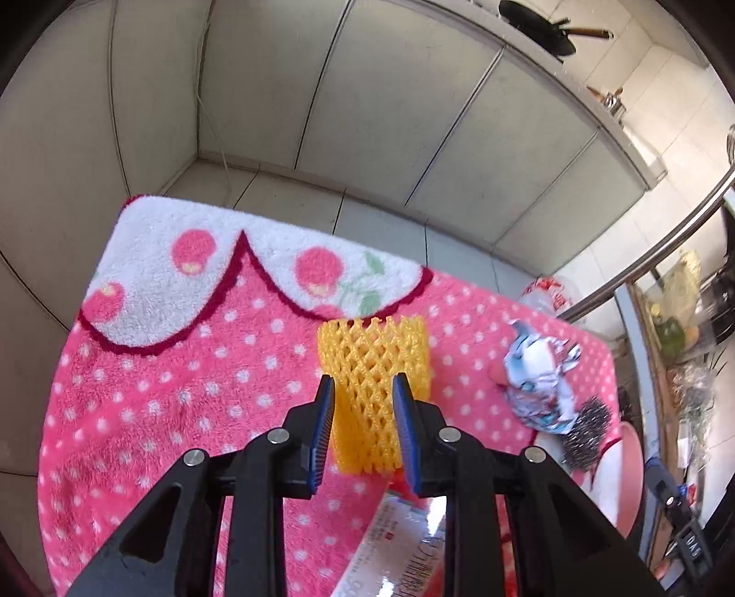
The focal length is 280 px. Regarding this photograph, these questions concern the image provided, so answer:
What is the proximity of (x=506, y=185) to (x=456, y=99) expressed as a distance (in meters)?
0.340

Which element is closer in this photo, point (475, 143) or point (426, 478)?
point (426, 478)

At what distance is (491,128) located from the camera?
0.624m

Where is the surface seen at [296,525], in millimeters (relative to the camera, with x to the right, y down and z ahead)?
(-34, 106, 109)

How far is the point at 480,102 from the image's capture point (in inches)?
22.06

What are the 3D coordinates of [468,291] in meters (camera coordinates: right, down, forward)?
(0.078, -0.015, 0.202)

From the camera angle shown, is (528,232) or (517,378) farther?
(528,232)

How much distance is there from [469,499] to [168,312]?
160 millimetres

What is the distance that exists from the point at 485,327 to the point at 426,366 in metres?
0.094

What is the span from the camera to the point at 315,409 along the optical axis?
0.304 feet

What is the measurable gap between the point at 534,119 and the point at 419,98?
337mm

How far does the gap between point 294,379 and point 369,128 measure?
789mm

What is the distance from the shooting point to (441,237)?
3.362 feet

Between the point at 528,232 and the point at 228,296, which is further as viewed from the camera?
the point at 528,232

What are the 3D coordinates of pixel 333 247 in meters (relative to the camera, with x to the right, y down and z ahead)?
(-0.020, -0.041, 0.176)

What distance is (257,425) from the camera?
126 mm

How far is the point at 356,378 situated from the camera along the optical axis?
12.9cm

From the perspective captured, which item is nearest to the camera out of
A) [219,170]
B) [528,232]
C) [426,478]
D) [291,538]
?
[426,478]

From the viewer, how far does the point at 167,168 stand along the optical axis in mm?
619

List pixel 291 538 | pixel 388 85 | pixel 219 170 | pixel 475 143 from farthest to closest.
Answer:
pixel 219 170
pixel 475 143
pixel 388 85
pixel 291 538

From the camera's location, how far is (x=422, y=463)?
0.230 feet

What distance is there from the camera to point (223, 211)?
0.160m

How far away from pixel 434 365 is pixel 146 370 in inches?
6.73
